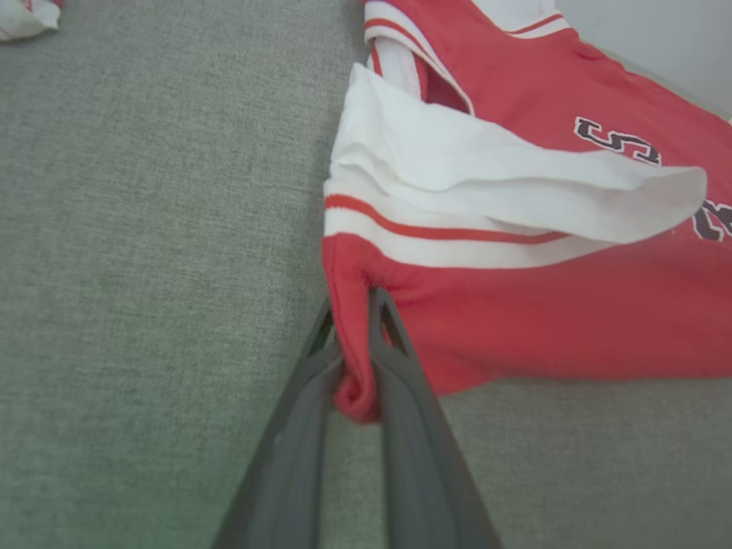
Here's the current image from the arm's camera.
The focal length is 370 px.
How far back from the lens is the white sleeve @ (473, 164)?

0.141 meters

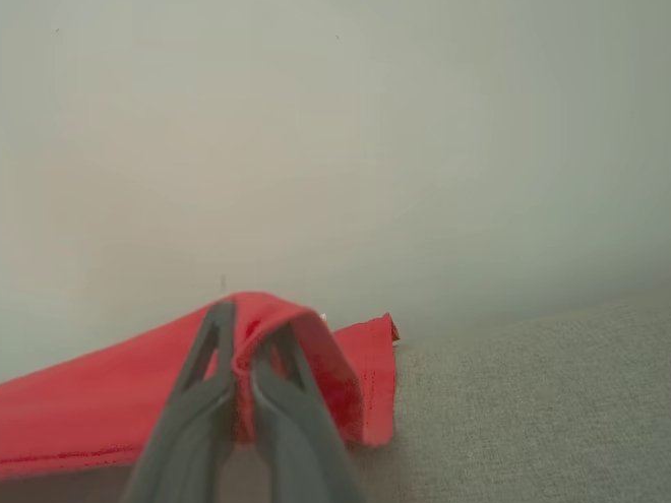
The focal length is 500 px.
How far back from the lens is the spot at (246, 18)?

0.344 meters

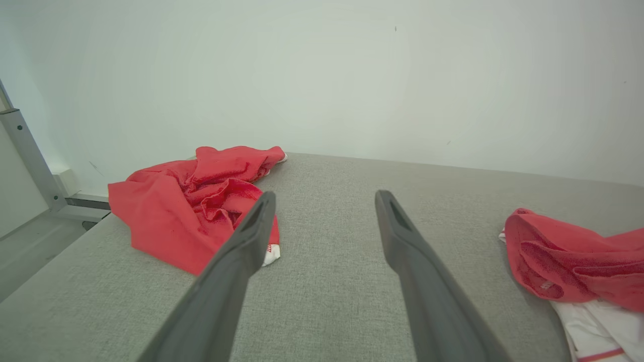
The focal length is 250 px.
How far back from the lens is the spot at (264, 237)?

0.090 meters

